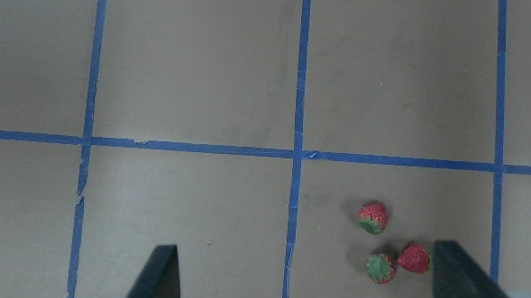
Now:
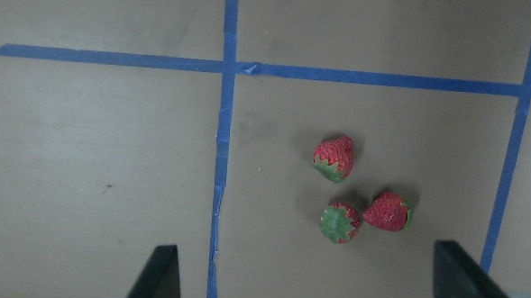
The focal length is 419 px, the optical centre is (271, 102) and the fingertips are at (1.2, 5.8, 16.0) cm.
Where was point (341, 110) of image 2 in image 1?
[374, 183]
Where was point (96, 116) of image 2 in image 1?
[205, 191]
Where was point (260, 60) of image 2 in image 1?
[318, 149]
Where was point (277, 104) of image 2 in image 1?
[330, 180]
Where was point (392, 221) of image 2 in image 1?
[419, 262]
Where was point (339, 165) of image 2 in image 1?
[378, 219]
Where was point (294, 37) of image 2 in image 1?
[340, 133]
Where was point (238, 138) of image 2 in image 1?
[303, 205]
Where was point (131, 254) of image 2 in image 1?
out of view
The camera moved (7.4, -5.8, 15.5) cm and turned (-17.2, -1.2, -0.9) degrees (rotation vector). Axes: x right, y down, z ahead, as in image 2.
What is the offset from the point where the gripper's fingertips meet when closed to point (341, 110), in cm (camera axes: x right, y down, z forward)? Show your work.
In image 1: (374, 183)
Lens distortion: small
With the camera's turn undone = (374, 183) rotated by (17.2, 1.2, 0.9) degrees = (382, 58)
Parallax in y = 58 − 110 = -52 px
Pixels from centre = 58 − 102 = -44 px
Depth = (focal length × move down − pixels from centre × move ahead) / parallax = (419 × (-5.8) − (-44) × 15.5) / (-52) = (-2430.2 − (-682)) / (-52) = -1748.2 / (-52) = 33.6 cm
Right of the camera = (x − centre x) × depth / focal length = (341 − 271) × 33.6 / 419 = 5.6 cm
Down from the camera = (y − centre y) × depth / focal length = (110 − 102) × 33.6 / 419 = 0.6 cm
Offset = (right, down, depth) − fingertips = (5.6, 0.6, 33.6) − (1.2, 5.8, 16.0) = (4.4, -5.2, 17.6) cm
Would closing now pinch that exact spot? no
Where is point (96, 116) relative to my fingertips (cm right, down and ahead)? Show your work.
In image 1: (205, 191)
Lens distortion: small
With the camera's turn undone = (205, 191) rotated by (17.2, 1.2, 0.9) degrees = (215, 63)
Parallax in x = 215 − 96 = 119 px
Pixels from centre = 215 − 271 = -56 px
Depth = (focal length × move right − pixels from centre × move ahead) / parallax = (419 × 7.4 − (-56) × 15.5) / 119 = (3100.6 − (-868)) / 119 = 3968.6 / 119 = 33.3 cm
Right of the camera = (x − centre x) × depth / focal length = (96 − 271) × 33.3 / 419 = -13.9 cm
Down from the camera = (y − centre y) × depth / focal length = (116 − 102) × 33.3 / 419 = 1.1 cm
Offset = (right, down, depth) − fingertips = (-13.9, 1.1, 33.3) − (1.2, 5.8, 16.0) = (-15.1, -4.7, 17.3) cm
Would closing now pinch that exact spot? no
